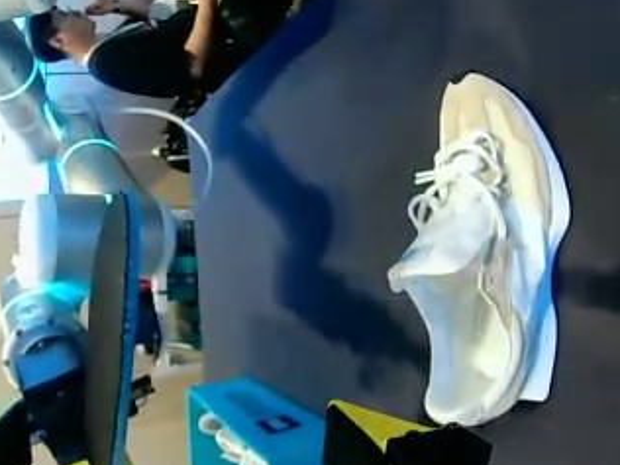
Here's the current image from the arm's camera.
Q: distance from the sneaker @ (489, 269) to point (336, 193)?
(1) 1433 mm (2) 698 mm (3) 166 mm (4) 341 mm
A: (4) 341 mm
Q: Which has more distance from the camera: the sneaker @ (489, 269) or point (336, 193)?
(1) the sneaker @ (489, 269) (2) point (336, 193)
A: (2) point (336, 193)
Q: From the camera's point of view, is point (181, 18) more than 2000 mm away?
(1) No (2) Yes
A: (1) No
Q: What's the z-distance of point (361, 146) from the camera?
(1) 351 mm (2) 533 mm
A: (2) 533 mm
